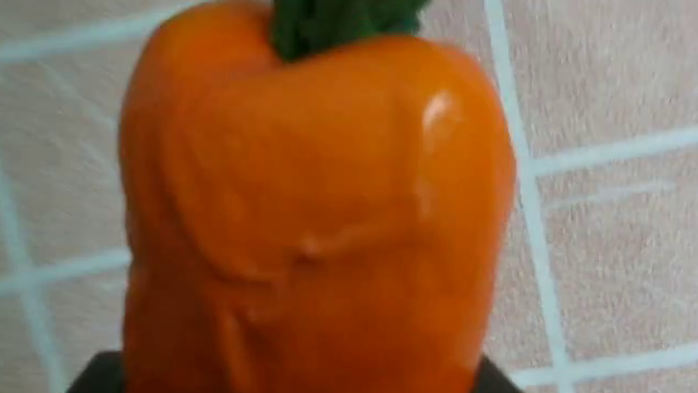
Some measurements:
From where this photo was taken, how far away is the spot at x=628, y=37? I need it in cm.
about 25.1 centimetres
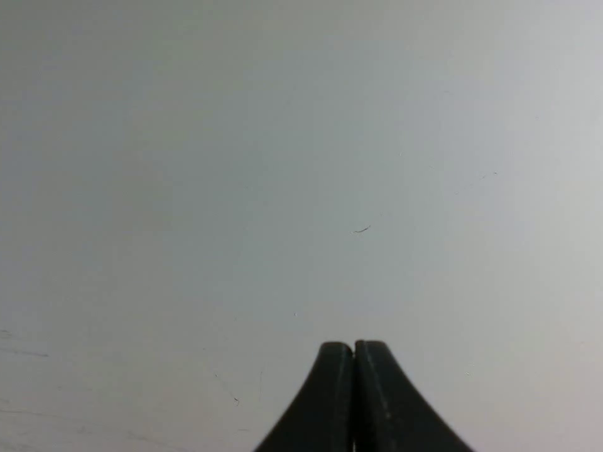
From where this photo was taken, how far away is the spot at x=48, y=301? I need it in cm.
about 33.2 centimetres
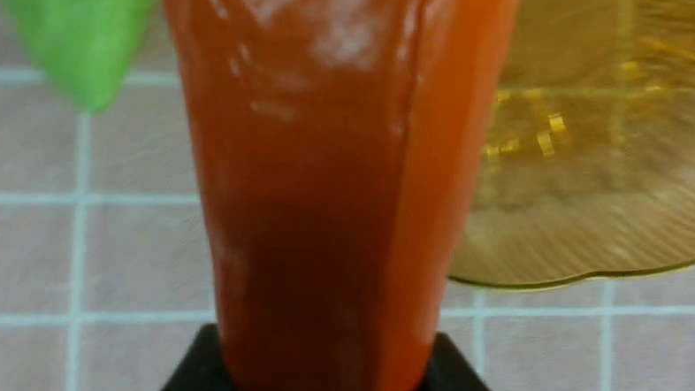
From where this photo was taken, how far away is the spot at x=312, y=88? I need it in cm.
about 7.2 centimetres
